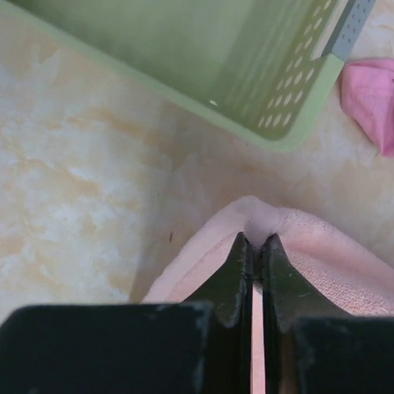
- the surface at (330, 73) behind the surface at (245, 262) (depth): 79 mm
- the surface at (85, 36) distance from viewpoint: 252 mm
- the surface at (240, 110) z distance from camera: 267 mm
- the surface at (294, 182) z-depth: 283 mm
